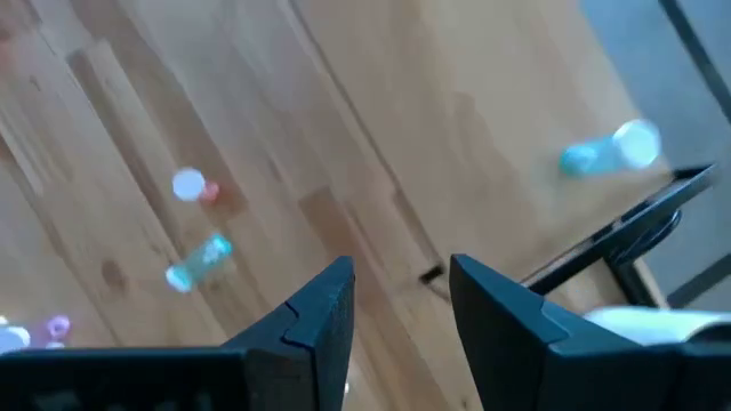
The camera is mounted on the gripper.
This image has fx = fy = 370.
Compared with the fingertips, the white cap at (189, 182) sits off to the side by 7 inches left.
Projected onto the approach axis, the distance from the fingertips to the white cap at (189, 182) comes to 9 inches.
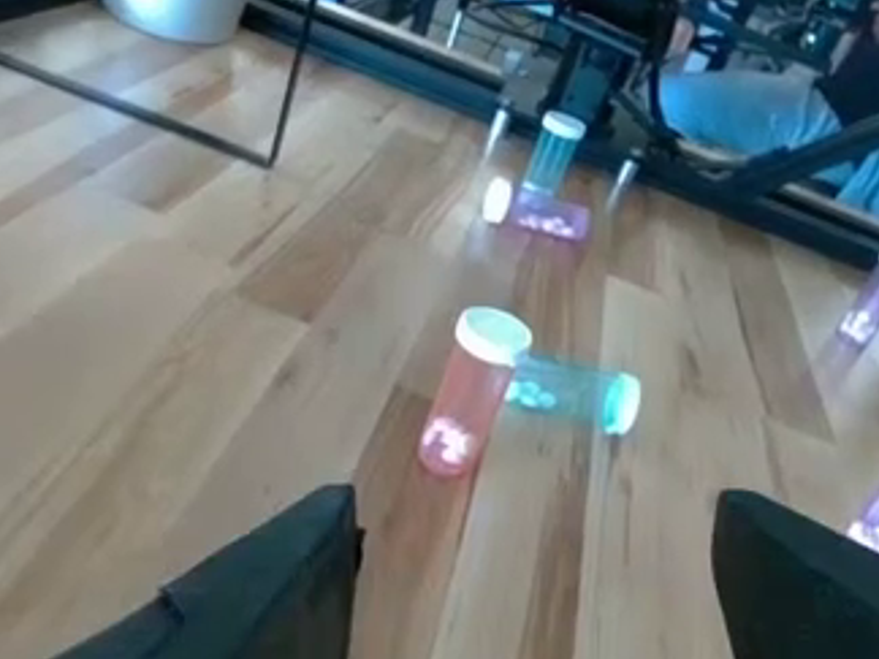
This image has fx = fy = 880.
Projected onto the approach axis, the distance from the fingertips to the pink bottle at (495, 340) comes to 8 inches.
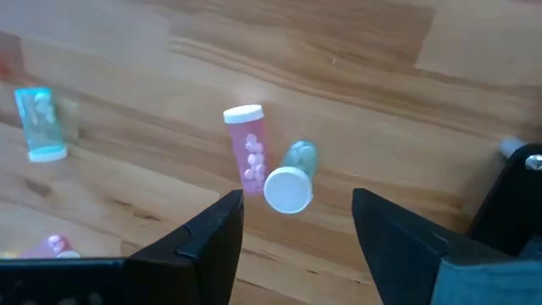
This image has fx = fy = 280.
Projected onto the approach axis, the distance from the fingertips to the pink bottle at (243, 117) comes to 4 inches.
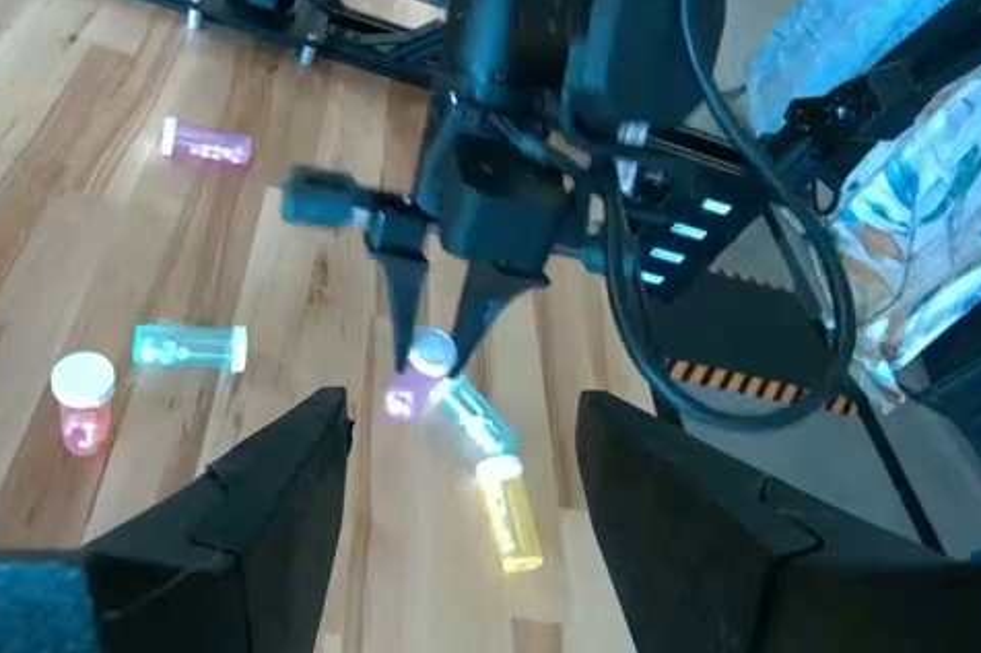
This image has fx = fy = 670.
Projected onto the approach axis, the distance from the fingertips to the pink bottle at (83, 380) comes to 7 inches.
